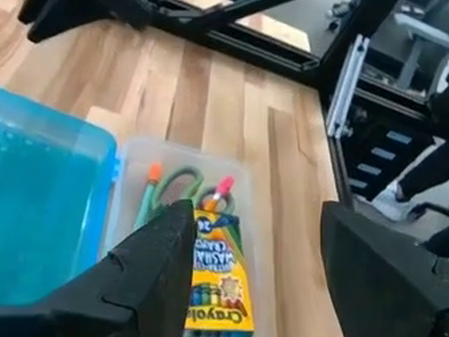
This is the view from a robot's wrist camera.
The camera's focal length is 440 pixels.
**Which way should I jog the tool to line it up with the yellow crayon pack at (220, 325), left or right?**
left

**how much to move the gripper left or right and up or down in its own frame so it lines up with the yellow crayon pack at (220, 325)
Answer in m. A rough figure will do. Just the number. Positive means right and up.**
(-0.01, -0.18)

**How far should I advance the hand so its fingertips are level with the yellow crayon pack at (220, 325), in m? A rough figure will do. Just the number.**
0.16

